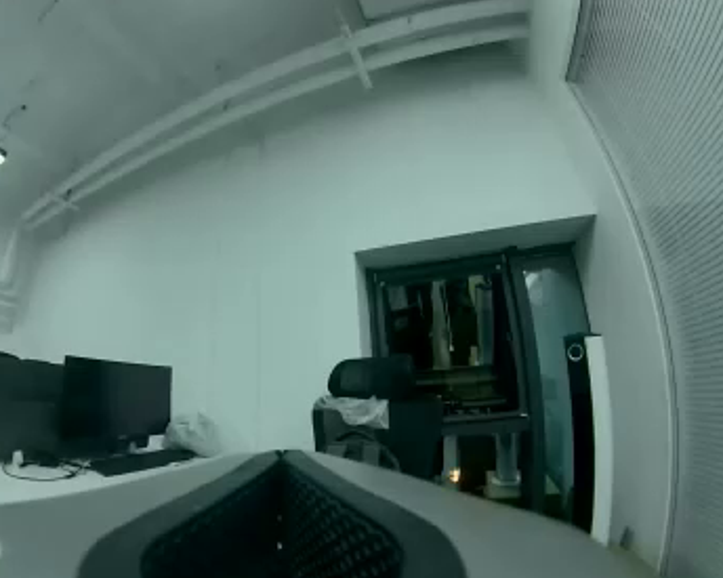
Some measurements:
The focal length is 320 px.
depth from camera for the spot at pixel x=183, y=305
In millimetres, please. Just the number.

2020

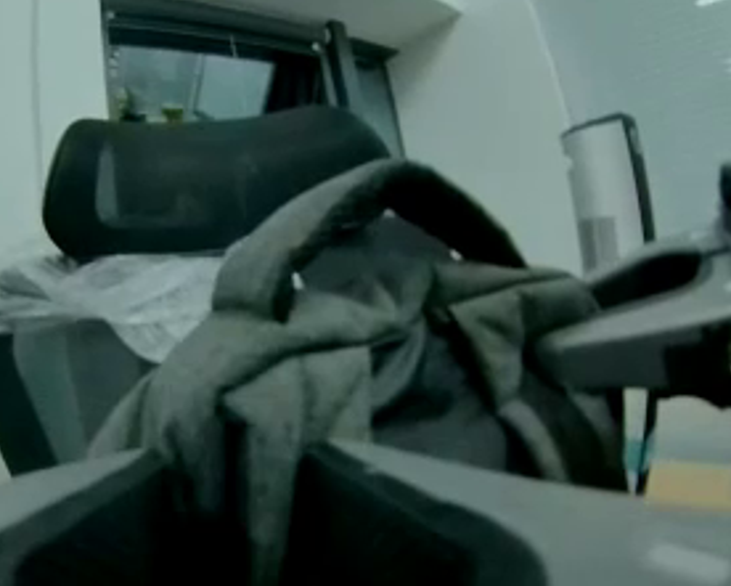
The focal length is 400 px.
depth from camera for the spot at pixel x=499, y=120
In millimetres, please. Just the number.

1372

